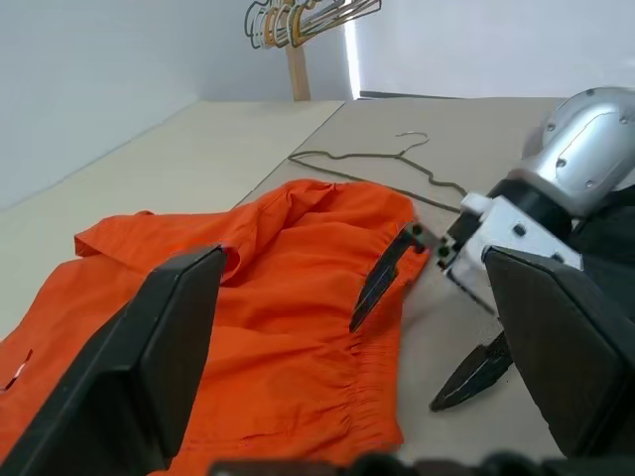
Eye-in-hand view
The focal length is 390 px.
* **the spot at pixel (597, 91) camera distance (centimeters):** 21.2
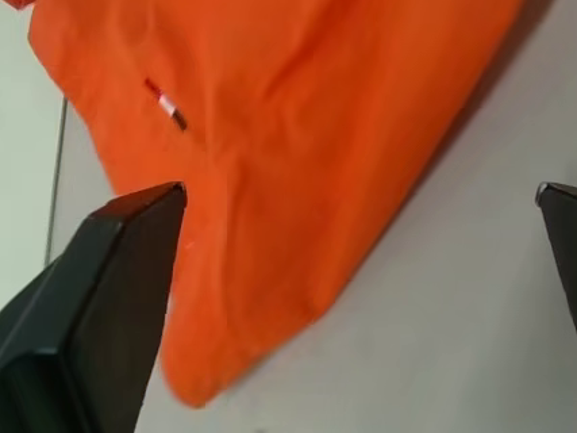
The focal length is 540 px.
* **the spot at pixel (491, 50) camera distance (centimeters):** 11.9
